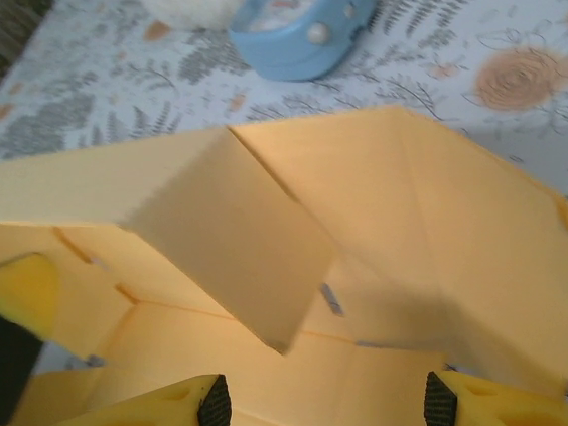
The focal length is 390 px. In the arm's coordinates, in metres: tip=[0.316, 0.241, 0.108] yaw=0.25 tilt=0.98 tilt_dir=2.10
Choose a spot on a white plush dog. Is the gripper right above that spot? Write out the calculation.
White plush dog: at (206, 17)
Spot straight below the gripper: (399, 413)
Error right in the image ≈ -0.129 m
Error up in the image ≈ 0.318 m
Image right, in the arm's axes = (cos(yaw), sin(yaw)) = (cos(0.25), sin(0.25)) = (0.969, 0.247)
Image up, in the arm's axes = (-sin(yaw), cos(yaw)) = (-0.247, 0.969)
Move = error right × image right + error up × image up = -0.129 × (0.969, 0.247) + 0.318 × (-0.247, 0.969) = (-0.204, 0.276) m
New position = tip + move = (0.316, 0.241) + (-0.204, 0.276) = (0.112, 0.517) m
Length of the move = √((-0.204)² + 0.276²) = 0.343 m
Lined up (within 0.02 m)? 0.343 ≥ 0.02, so no
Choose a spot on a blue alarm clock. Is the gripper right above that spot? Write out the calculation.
Blue alarm clock: at (290, 39)
Spot straight below the gripper: (399, 413)
Error right in the image ≈ -0.038 m
Error up in the image ≈ 0.214 m
Image right, in the arm's axes = (cos(yaw), sin(yaw)) = (cos(0.25), sin(0.25)) = (0.969, 0.247)
Image up, in the arm's axes = (-sin(yaw), cos(yaw)) = (-0.247, 0.969)
Move = error right × image right + error up × image up = -0.038 × (0.969, 0.247) + 0.214 × (-0.247, 0.969) = (-0.090, 0.198) m
New position = tip + move = (0.316, 0.241) + (-0.090, 0.198) = (0.226, 0.439) m
Length of the move = √((-0.090)² + 0.198²) = 0.217 m
Lined up (within 0.02 m)? 0.217 ≥ 0.02, so no
